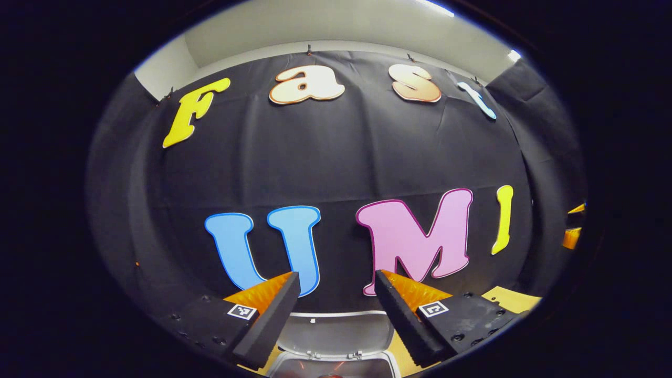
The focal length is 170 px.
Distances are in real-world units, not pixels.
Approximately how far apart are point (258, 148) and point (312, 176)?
17.0 cm

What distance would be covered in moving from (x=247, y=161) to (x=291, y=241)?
10.04 inches

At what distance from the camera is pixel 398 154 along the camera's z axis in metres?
0.39

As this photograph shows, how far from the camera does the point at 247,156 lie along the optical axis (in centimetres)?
38.7

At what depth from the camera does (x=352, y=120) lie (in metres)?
0.39

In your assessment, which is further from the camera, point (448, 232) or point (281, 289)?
point (448, 232)

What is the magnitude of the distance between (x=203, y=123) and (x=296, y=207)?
0.48 meters

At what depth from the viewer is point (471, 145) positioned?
1.279 feet

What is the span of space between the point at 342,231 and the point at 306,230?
8.4 cm

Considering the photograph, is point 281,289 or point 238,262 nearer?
point 281,289

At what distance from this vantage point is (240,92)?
1.304 ft

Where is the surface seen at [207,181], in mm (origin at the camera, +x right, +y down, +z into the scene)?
(-367, -40, 378)

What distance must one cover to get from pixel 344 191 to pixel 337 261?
0.19 m

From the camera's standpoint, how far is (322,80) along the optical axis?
1.321 feet

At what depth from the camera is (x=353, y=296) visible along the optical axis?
0.38 metres

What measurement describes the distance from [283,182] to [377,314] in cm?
51.1

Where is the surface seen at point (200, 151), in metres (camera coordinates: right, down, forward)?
(-0.427, -0.151, 0.385)

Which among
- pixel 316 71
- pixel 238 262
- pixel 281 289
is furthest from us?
pixel 316 71

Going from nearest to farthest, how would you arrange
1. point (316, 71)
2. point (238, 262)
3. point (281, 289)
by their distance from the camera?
point (281, 289) < point (238, 262) < point (316, 71)

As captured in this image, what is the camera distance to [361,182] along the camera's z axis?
0.39 meters

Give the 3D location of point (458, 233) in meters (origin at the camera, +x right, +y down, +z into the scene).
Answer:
(0.356, 0.129, 0.379)

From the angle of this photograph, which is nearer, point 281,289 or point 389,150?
point 281,289

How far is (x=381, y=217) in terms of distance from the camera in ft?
1.25
